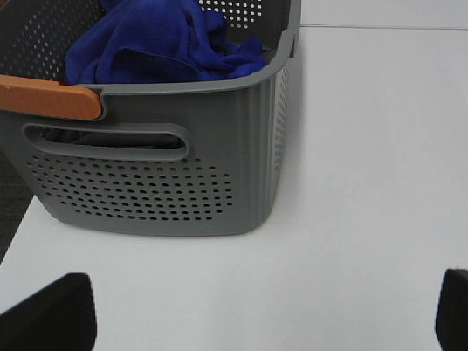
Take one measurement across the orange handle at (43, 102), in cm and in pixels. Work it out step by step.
True size ≈ 2.4 cm
Endpoints: (42, 115), (46, 80)
Size in pixels = √((46 − 42)² + (115 − 80)²) = 35 px
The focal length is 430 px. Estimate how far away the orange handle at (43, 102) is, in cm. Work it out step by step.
Distance from the camera = focal length × true size ÷ size in pixels = 430 × 2.4 ÷ 35 = 29.5 cm
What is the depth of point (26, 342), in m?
0.088
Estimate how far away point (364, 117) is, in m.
0.544
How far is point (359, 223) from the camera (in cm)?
43.9
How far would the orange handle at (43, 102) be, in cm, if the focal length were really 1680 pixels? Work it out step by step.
Distance from the camera = focal length × true size ÷ size in pixels = 1680 × 2.4 ÷ 35 = 115.2 cm
